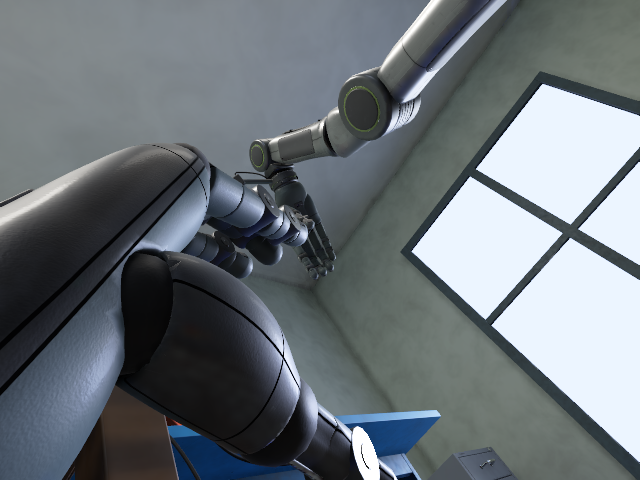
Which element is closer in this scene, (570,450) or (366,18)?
(570,450)

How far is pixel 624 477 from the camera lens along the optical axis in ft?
6.08

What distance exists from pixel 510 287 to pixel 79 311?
265.6 centimetres

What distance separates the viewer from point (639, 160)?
2.13 m

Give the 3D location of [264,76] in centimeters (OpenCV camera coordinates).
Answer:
(-32.9, -96.9, 238.1)

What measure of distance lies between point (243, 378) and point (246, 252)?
3.02 m

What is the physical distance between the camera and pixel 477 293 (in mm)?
2558

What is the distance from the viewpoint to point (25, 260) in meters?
0.07

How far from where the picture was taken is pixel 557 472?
203.1cm

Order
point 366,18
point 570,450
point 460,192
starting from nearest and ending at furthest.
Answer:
point 570,450, point 366,18, point 460,192

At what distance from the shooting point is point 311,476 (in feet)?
0.40

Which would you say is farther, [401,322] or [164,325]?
[401,322]

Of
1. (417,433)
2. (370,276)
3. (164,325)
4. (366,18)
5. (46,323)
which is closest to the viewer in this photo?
(46,323)

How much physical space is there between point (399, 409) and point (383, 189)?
5.582ft

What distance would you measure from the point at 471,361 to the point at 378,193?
4.964 feet

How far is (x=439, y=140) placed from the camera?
10.191 ft

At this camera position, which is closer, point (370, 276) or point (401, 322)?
point (401, 322)

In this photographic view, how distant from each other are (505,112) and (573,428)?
1980mm

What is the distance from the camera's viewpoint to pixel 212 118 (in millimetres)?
2377

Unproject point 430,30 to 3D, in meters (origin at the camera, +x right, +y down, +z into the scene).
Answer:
(0.141, -0.266, 0.511)

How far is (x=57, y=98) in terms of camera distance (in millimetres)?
1972

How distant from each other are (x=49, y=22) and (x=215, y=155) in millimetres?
1010

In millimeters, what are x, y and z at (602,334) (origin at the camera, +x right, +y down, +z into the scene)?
(1438, 481, 2045)
